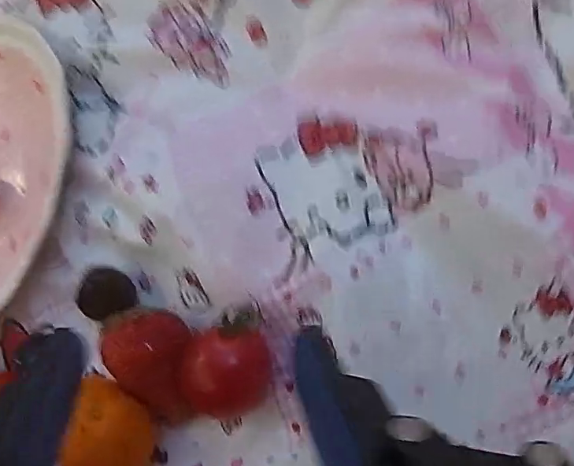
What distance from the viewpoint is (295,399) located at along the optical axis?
160mm

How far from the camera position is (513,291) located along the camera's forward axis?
14.1 cm

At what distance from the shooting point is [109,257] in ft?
0.65

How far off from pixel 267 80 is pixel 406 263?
9.3 centimetres

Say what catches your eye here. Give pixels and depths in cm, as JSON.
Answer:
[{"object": "plate", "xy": [42, 86], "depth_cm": 22.3}]

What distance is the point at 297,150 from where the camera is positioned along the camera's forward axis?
17.4cm

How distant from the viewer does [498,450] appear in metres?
0.14

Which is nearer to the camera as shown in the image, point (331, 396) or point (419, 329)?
point (331, 396)

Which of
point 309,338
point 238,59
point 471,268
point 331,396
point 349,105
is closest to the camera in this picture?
point 331,396

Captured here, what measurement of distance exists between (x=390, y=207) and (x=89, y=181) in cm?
13.0

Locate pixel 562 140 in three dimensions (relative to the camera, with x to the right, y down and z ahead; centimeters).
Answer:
(9.6, -3.0, 14.5)

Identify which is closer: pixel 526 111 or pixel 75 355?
pixel 75 355

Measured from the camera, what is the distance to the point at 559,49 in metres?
0.15

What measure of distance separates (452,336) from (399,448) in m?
0.08

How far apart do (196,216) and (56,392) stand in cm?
9.8

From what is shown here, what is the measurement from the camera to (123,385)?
0.16 m

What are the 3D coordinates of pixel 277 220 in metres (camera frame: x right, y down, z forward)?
(-0.003, -0.004, 0.169)

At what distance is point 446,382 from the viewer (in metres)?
0.15
